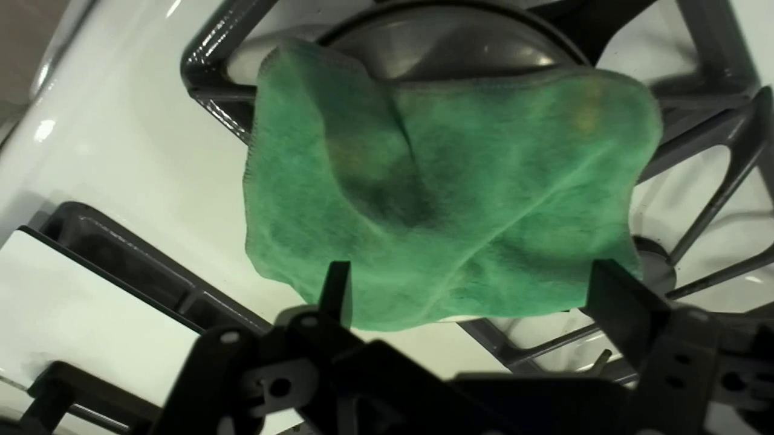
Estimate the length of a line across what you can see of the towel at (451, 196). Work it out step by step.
Real size ≈ 15.8 cm
Edges: (244, 177), (628, 213)
Size in the image = √((628 - 244)² + (213 - 177)²) = 386 px
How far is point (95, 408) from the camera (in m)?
0.445
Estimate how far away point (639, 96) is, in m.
0.161
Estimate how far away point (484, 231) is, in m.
0.167
